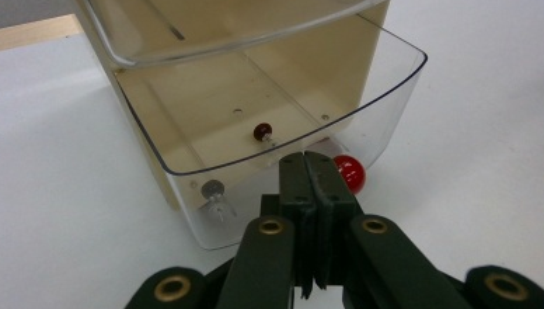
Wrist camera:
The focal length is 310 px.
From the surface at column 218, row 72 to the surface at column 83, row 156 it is 11.0 centimetres.
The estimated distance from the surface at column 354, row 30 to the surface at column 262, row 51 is 10.1 centimetres.
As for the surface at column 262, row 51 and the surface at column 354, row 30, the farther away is the surface at column 262, row 51.
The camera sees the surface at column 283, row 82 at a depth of 22.6 centimetres.
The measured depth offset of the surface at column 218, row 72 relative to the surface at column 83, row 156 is 3.8 centimetres.
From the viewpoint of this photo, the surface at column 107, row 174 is 19.0 centimetres away.
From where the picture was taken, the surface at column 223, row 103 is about 21.6 centimetres away.
